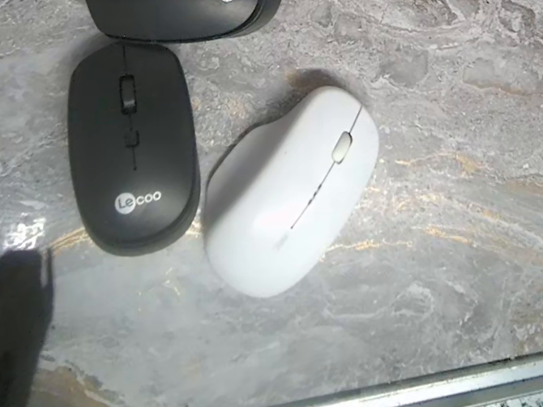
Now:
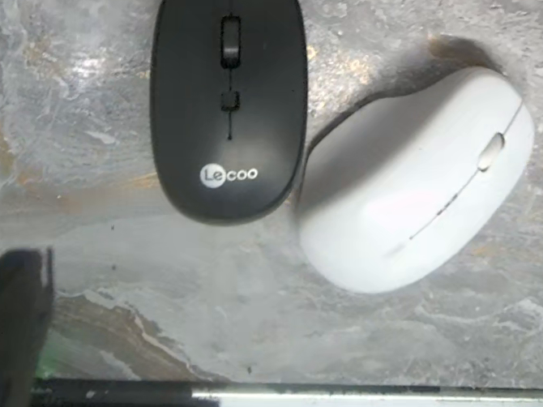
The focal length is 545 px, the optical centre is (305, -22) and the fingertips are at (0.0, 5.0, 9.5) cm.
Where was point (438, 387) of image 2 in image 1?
[358, 389]
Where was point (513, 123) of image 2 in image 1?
[356, 123]
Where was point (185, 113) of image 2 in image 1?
[97, 157]
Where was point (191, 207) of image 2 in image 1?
[112, 238]
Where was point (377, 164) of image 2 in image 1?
[256, 174]
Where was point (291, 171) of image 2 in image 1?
[189, 192]
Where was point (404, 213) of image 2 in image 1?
[284, 212]
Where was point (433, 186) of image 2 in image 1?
[302, 183]
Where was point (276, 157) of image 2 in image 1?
[175, 181]
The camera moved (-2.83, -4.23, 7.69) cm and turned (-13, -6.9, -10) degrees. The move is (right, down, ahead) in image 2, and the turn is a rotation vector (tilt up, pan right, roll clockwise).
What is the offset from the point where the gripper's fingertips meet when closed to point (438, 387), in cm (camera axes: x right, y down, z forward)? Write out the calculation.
Same point in image 1: (358, 389)
Lens distortion: small
Corrected for the turn = (358, 389) rotated by (13, 6.9, 10) degrees = (360, 232)
Disparity in y = 232 − 387 = -155 px
Pixels from centre = 232 − (-22) = 254 px
Depth = (focal length × move down − pixels from centre × move ahead) / disparity = (545 × (-4.23) − 254 × 7.69) / (-155) = (-2305.35 − 1953.26) / (-155) = -4258.61 / (-155) = 27.5 cm
Right of the camera ≈ 6.7 cm
Down from the camera ≈ 19.4 cm
Offset = (right, down, depth) − fingertips = (6.7, 19.4, 27.5) − (0.0, 5.0, 9.5) = (6.7, 14.4, 18.0) cm
Is that point where the fingertips would close? no
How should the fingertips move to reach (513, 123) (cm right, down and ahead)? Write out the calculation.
Same point in image 1: (356, 123)
Lens distortion: small
Corrected for the turn = (356, 123) rotated by (13, 6.9, 10) degrees = (405, 10)
Disparity in y = 10 − 123 = -113 px
Pixels from centre = 10 − (-22) = 32 px
Depth = (focal length × move down − pixels from centre × move ahead) / disparity = (545 × (-4.23) − 32 × 7.69) / (-113) = (-2305.35 − 246.08) / (-113) = -2551.43 / (-113) = 22.6 cm
Right of the camera ≈ 8.7 cm
Down from the camera ≈ 5.7 cm
Offset = (right, down, depth) − fingertips = (8.7, 5.7, 22.6) − (0.0, 5.0, 9.5) = (8.7, 0.7, 13.1) cm
Is that point where the fingertips would close? no
